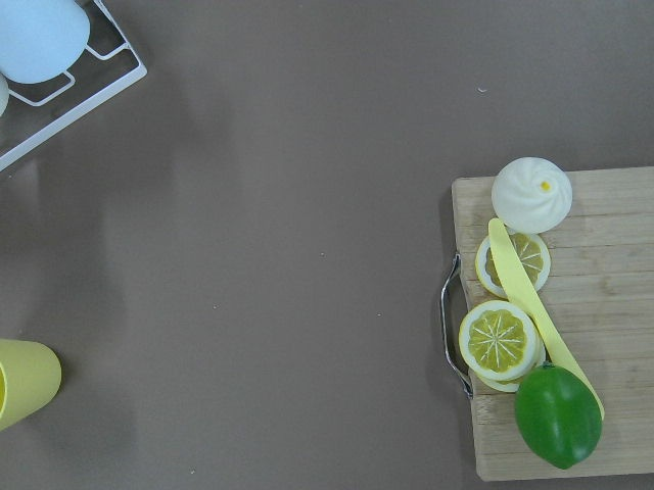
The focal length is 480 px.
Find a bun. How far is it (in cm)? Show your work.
Pixel: (531, 193)
Endpoints: (532, 157), (532, 234)
Apparent size = 234 - 157 = 77 px
Actual size ~ 5.8 cm
Distance = focal length * actual size / apparent size = 480 * 5.8 / 77 = 36.2 cm
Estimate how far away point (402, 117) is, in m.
0.417
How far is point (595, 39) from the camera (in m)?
0.419
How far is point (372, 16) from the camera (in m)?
0.431
